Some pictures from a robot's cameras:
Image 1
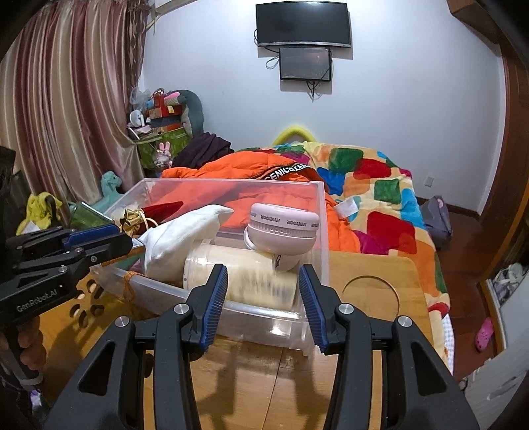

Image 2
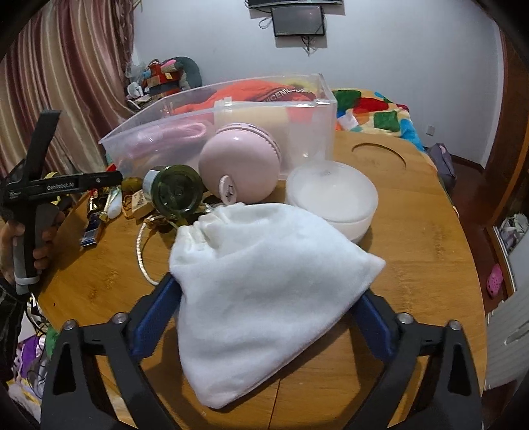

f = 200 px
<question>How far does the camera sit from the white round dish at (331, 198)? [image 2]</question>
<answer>about 0.120 m</answer>
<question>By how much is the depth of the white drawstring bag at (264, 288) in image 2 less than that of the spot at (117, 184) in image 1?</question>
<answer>1.444 m</answer>
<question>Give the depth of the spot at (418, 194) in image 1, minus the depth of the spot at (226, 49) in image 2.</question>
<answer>0.204 m</answer>
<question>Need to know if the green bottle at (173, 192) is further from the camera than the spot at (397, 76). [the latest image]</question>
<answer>no</answer>
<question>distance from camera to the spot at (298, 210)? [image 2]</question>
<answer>about 0.100 m</answer>
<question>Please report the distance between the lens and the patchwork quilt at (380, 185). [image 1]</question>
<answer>about 0.591 m</answer>
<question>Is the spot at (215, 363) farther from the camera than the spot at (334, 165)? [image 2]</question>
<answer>no</answer>
